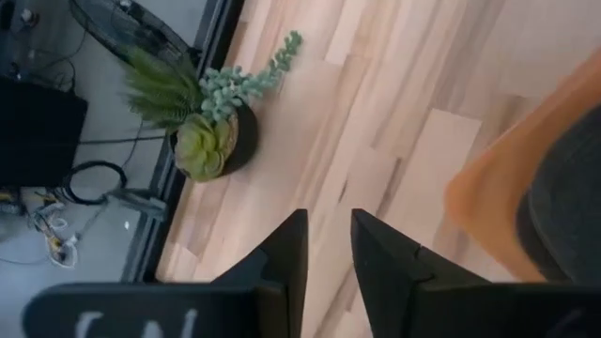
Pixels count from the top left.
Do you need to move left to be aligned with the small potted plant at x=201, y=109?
yep
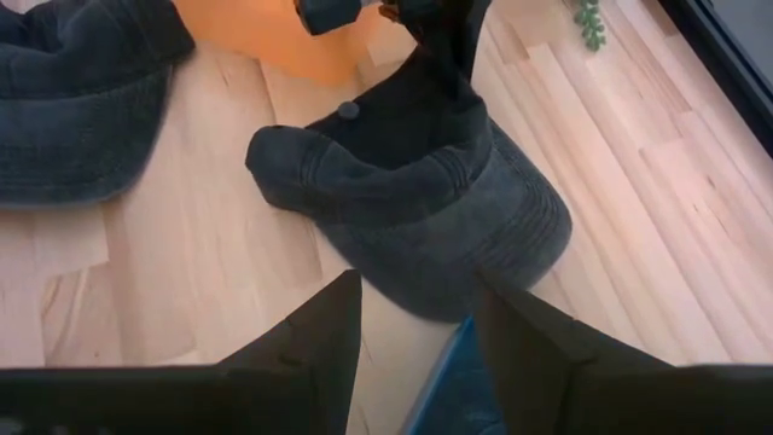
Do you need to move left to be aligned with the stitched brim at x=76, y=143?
yep
